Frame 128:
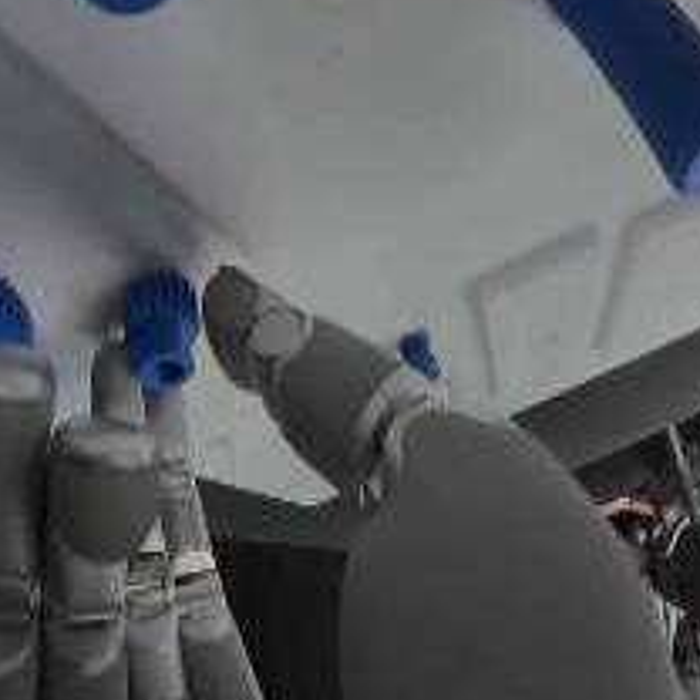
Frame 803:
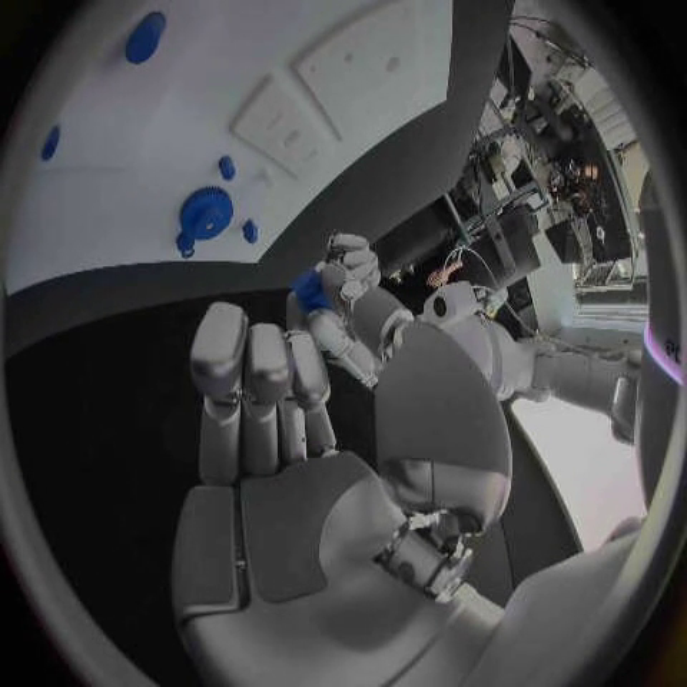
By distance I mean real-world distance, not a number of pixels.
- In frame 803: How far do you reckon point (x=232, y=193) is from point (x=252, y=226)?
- About 57 mm, straight-line.
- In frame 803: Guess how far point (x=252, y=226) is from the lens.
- Depth: 231 mm.
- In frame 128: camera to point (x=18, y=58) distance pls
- Around 64 mm.
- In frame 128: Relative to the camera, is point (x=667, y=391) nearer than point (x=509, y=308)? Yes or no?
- no
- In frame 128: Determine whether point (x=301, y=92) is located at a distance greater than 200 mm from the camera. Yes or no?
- no
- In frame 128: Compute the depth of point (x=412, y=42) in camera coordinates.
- I'd say 82 mm.
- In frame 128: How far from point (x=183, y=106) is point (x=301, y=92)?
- Roughly 22 mm.
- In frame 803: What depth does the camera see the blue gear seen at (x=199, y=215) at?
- It's roughly 153 mm from the lens.
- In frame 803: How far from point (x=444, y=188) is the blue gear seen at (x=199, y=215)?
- Looks like 632 mm.
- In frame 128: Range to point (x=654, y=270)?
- Maybe 189 mm.
